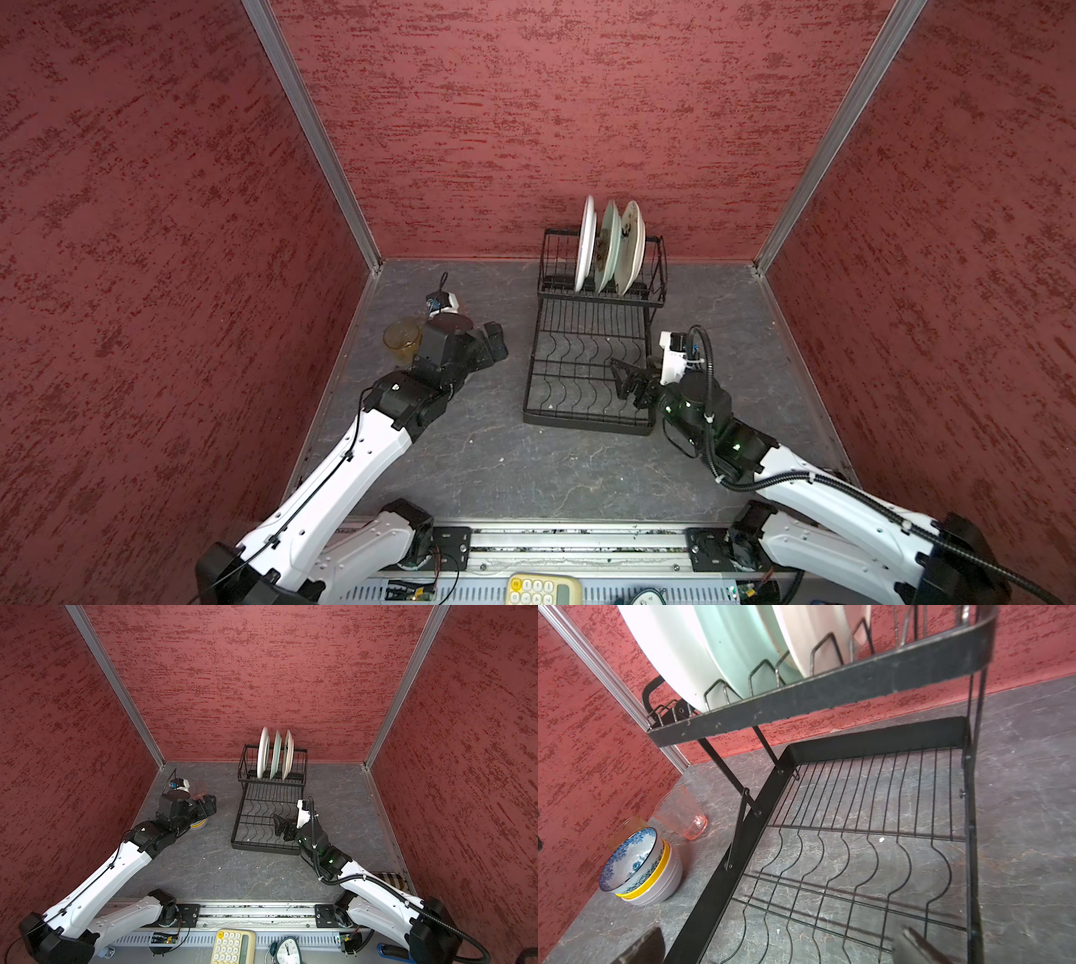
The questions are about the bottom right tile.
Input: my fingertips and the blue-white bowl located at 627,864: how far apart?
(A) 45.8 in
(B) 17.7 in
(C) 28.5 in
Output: B
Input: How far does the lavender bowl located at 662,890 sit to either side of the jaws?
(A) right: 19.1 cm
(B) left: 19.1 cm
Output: B
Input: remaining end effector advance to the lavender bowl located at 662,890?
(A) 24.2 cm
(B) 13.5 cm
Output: A
